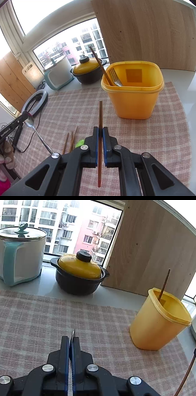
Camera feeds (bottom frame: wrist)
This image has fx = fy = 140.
Between the spot at (141,285) and the wooden board @ (150,254), the distance is 0.152 meters.
Along the camera's viewing axis, the wooden board @ (150,254) is 0.541 meters out.
The white-and-teal cooker @ (18,256) appears at a camera distance of 0.311 meters.
In this image, the depth of the spot at (26,297) is roughly 0.349 meters.
The spot at (141,285) sits 0.617 meters from the camera.
